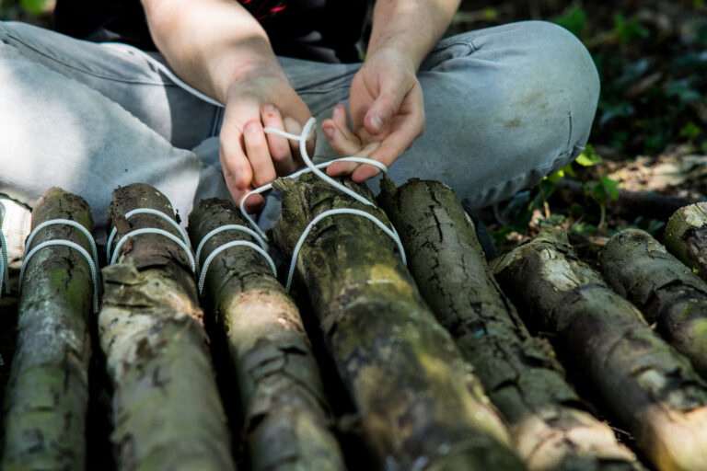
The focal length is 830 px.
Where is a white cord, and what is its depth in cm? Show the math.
Position in the image: (295, 175)
Edges: (107, 45), (402, 249)
Span in pixels = √((402 − 107)² + (249 − 45)²) = 359 px
Physical span ≈ 36.0 cm
Depth = focal length × physical span / span in pixels = 830 × 36.0 / 359 = 83.2 cm
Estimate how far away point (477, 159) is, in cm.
98.9
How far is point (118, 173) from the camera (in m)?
0.941
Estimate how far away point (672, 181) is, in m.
1.258
